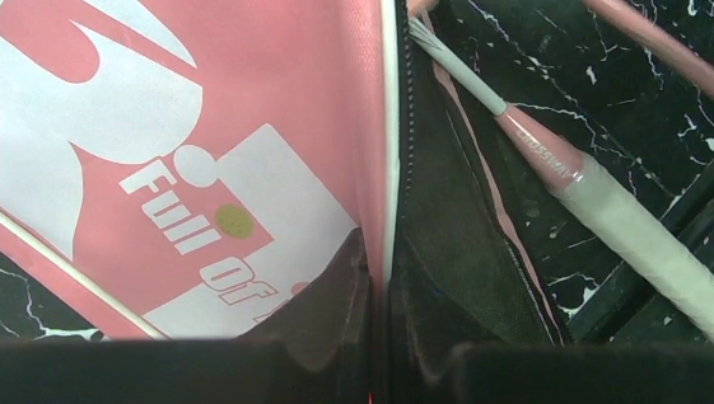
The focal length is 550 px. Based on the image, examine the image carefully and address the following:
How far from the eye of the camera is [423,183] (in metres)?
0.23

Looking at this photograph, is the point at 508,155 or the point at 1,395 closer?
the point at 1,395

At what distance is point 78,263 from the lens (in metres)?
0.22

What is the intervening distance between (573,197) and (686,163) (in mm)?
80

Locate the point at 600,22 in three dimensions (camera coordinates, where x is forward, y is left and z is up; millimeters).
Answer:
(232, -106, 79)

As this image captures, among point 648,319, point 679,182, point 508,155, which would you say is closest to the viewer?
point 508,155

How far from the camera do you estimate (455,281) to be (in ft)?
0.79

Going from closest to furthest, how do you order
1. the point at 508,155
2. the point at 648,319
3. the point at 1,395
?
the point at 1,395 < the point at 508,155 < the point at 648,319

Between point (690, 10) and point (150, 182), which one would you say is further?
point (690, 10)

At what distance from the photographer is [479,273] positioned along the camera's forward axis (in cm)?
24.4

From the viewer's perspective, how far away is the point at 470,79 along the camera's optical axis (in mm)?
222

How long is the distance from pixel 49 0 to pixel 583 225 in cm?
24.5

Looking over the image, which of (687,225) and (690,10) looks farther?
(687,225)

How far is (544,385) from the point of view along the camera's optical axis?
31 millimetres

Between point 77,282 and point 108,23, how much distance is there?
0.11 metres

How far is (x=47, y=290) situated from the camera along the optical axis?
0.23 metres

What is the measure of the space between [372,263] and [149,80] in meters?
0.12

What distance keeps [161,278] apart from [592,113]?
20.0 cm

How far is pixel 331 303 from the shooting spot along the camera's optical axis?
94 millimetres

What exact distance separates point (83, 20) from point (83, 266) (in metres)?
0.10

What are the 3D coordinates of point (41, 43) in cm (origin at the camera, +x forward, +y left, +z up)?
(18.5, 10.4, 5.2)

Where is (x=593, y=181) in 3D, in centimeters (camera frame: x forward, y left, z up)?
(23.7, -10.4, 0.9)

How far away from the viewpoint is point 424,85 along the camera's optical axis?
8.71 inches
